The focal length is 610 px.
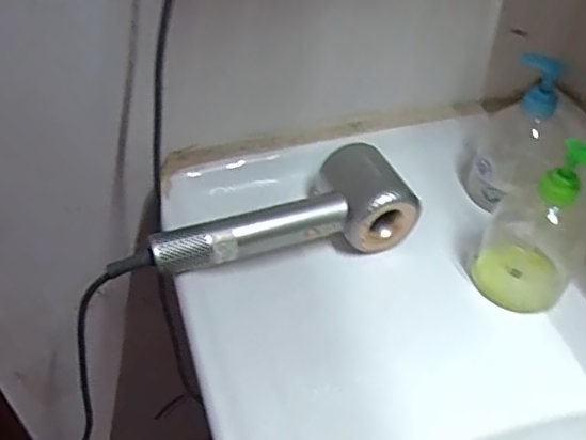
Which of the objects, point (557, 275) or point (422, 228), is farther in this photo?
point (422, 228)

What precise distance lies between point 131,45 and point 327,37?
193mm

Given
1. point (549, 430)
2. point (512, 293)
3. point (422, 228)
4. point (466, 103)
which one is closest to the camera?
point (549, 430)

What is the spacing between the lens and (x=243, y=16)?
57.1 cm

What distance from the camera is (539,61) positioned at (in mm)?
554

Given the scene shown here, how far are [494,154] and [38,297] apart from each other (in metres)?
0.549

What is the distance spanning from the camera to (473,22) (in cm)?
64.1

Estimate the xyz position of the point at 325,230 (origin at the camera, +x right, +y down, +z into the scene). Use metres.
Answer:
(0.030, 0.010, 0.576)

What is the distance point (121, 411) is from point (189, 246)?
65.9 centimetres

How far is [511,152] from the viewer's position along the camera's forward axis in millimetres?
623

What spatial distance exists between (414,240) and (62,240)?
385mm

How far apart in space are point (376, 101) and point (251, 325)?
29.1 centimetres

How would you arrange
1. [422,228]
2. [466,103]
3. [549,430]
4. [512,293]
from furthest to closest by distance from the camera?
[466,103] → [422,228] → [512,293] → [549,430]

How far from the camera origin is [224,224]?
55.5 centimetres

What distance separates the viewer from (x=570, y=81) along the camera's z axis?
0.661 meters

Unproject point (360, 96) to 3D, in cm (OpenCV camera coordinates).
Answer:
(7.3, -13.4, 66.8)

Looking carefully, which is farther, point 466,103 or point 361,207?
point 466,103

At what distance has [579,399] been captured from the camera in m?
0.522

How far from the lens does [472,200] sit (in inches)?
26.10

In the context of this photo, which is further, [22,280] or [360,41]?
[22,280]

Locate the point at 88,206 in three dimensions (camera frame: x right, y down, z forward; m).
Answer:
(-0.222, -0.014, 0.666)

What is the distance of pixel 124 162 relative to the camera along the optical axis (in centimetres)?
63.6

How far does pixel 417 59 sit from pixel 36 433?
2.621 ft
